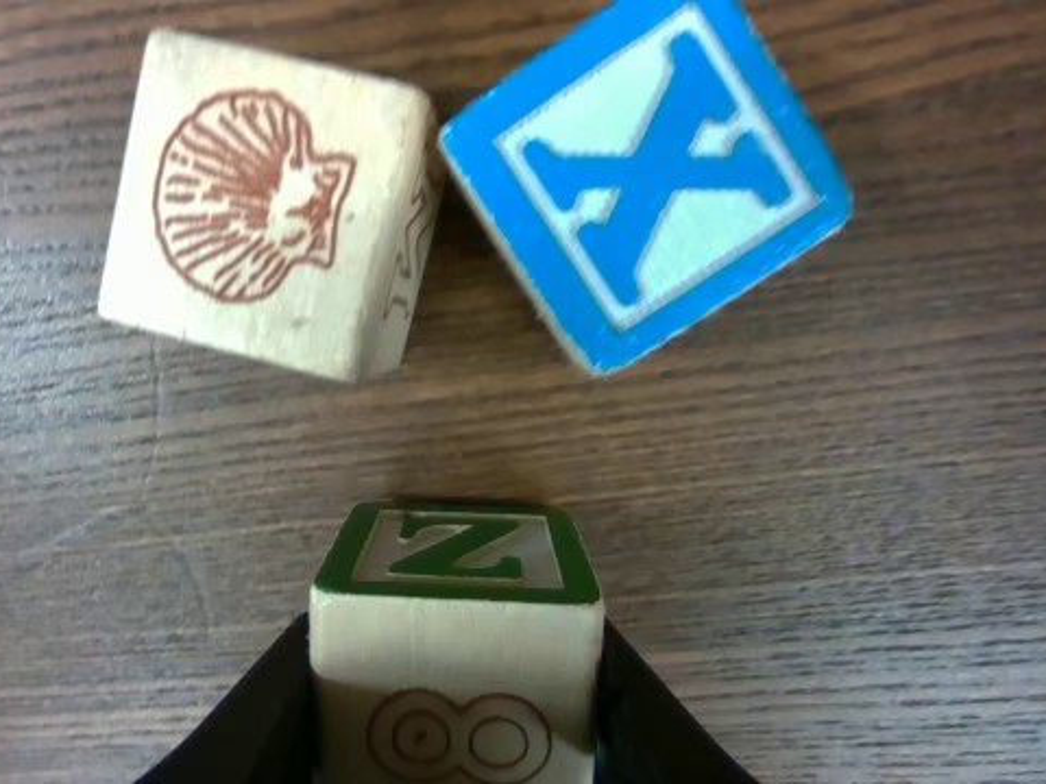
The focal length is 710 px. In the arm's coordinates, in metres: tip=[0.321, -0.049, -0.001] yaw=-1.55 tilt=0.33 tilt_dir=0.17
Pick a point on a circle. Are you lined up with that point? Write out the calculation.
Circle: at (497, 741)
Where the gripper would land: (453, 649)
Gap right in the image ≈ 0.005 m
Gap up in the image ≈ -0.001 m
Image right, in the arm's axes = (cos(yaw), sin(yaw)) = (cos(-1.55), sin(-1.55)) = (0.021, -1.000)
Image up, in the arm's axes = (-sin(yaw), cos(yaw)) = (1.000, 0.021)
Move = gap right × image right + gap up × image up = 0.005 × (0.021, -1.000) + (-0.001) × (1.000, 0.021) = (-0.001, -0.005) m
New position = tip + move = (0.321, -0.049) + (-0.001, -0.005) = (0.320, -0.054) m
Length of the move = √((-0.001)² + (-0.005)²) = 0.005 m
Lined up (within 0.02 m)? 0.005 < 0.02, so yes
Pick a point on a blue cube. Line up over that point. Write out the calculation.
Blue cube: at (652, 184)
Where the gripper would land: (453, 649)
Gap right in the image ≈ 0.019 m
Gap up in the image ≈ 0.058 m
Image right, in the arm's axes = (cos(yaw), sin(yaw)) = (cos(-1.55), sin(-1.55)) = (0.021, -1.000)
Image up, in the arm's axes = (-sin(yaw), cos(yaw)) = (1.000, 0.021)
Move = gap right × image right + gap up × image up = 0.019 × (0.021, -1.000) + 0.058 × (1.000, 0.021) = (0.058, -0.018) m
New position = tip + move = (0.321, -0.049) + (0.058, -0.018) = (0.379, -0.067) m
Length of the move = √(0.058² + (-0.018)²) = 0.061 m
Lined up before moving (within 0.02 m)? 0.061 ≥ 0.02, so no
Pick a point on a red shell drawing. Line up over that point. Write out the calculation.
Red shell drawing: at (251, 192)
Where the gripper would land: (453, 649)
Gap right in the image ≈ -0.020 m
Gap up in the image ≈ 0.057 m
Image right, in the arm's axes = (cos(yaw), sin(yaw)) = (cos(-1.55), sin(-1.55)) = (0.021, -1.000)
Image up, in the arm's axes = (-sin(yaw), cos(yaw)) = (1.000, 0.021)
Move = gap right × image right + gap up × image up = -0.020 × (0.021, -1.000) + 0.057 × (1.000, 0.021) = (0.057, 0.021) m
New position = tip + move = (0.321, -0.049) + (0.057, 0.021) = (0.378, -0.028) m
Length of the move = √(0.057² + 0.021²) = 0.061 m
Lined up before moving (within 0.02 m)? 0.061 ≥ 0.02, so no
